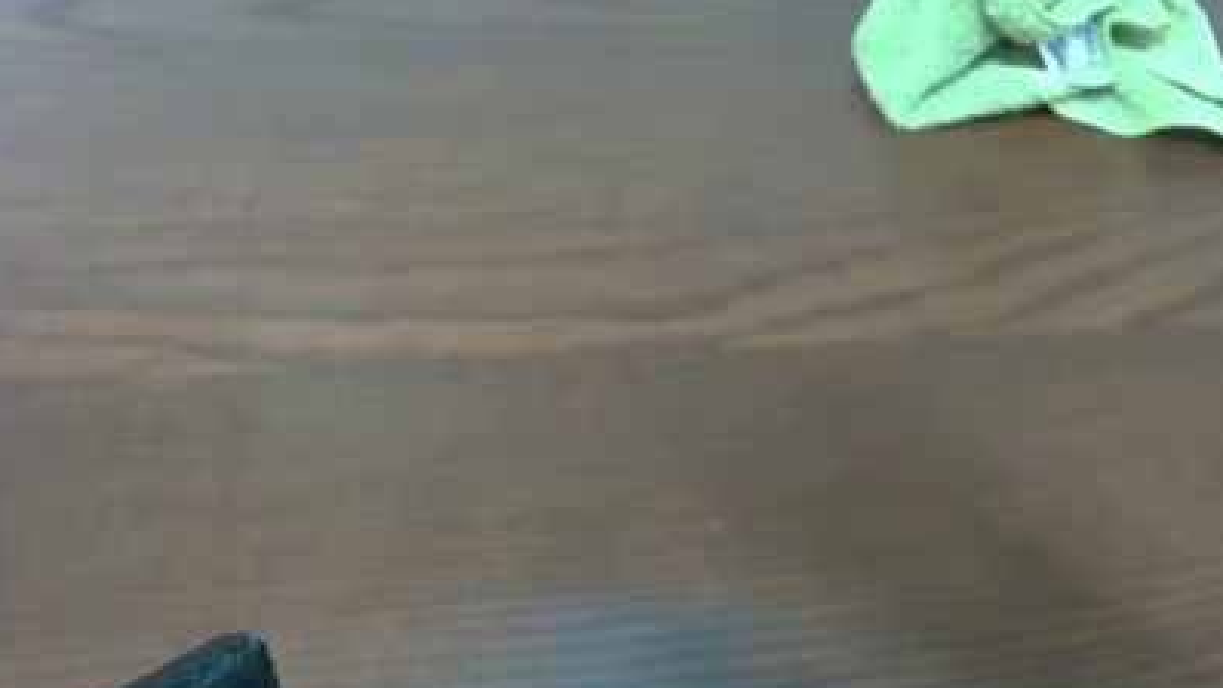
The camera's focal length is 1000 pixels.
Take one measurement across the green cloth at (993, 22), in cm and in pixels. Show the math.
Real size ≈ 15.2 cm
Edges: (867, 9), (1216, 45)
Apparent size = √((1216 − 867)² + (45 − 9)²) = 351 px
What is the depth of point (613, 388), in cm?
31.2
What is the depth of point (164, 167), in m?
0.380
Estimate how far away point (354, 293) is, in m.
0.335
